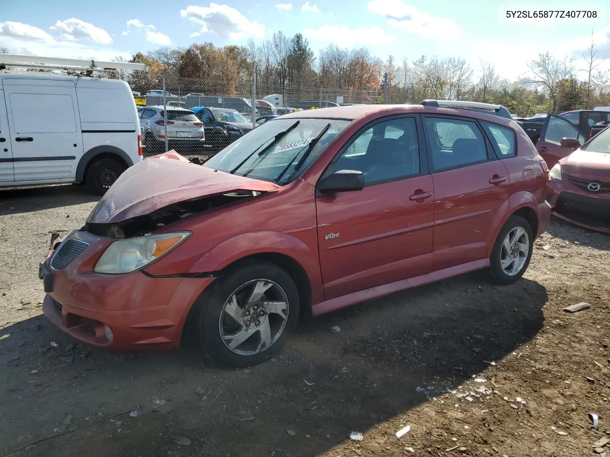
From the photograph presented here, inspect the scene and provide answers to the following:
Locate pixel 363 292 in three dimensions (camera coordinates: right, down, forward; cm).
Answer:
(45, 49, 360)

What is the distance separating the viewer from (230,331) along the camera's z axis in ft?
10.0

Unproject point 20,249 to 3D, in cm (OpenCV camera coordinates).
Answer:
(-344, 25, 571)

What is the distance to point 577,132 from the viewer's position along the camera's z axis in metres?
9.48

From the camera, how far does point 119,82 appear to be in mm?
8922

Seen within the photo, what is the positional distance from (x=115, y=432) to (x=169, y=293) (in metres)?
0.78

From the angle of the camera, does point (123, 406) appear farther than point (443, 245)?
No

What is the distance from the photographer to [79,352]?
10.8 feet

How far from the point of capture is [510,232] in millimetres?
4551

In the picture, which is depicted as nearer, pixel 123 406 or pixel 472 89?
pixel 123 406

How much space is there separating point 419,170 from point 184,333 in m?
2.20

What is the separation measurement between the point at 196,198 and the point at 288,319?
3.37 feet

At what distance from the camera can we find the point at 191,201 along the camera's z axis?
2.97m

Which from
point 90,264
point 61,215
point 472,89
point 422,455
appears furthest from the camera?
point 472,89

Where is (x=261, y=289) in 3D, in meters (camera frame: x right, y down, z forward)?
(-0.28, 0.39, 3.06)

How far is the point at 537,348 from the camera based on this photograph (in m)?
3.49

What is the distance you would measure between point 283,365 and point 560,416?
5.54ft

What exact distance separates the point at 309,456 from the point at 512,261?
3.19 m

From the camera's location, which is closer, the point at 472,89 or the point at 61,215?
the point at 61,215

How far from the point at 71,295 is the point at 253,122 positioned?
10609mm

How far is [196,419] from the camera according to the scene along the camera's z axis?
2629 mm

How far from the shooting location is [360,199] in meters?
3.43

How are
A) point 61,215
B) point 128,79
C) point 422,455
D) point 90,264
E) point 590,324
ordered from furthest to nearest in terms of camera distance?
point 128,79
point 61,215
point 590,324
point 90,264
point 422,455
